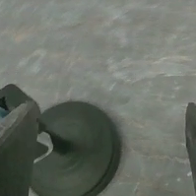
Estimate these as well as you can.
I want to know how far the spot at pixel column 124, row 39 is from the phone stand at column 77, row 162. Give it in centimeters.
Looks like 17.4 centimetres.

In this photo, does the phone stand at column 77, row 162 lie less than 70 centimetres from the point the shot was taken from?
Yes.

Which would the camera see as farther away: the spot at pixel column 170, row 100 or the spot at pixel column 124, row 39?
The spot at pixel column 124, row 39, I'd say.

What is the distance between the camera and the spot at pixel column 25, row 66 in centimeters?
Depth: 53.7 centimetres.

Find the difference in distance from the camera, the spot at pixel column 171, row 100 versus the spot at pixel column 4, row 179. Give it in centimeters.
Around 31.5 centimetres, I think.

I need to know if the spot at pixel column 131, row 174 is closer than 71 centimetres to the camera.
Yes.

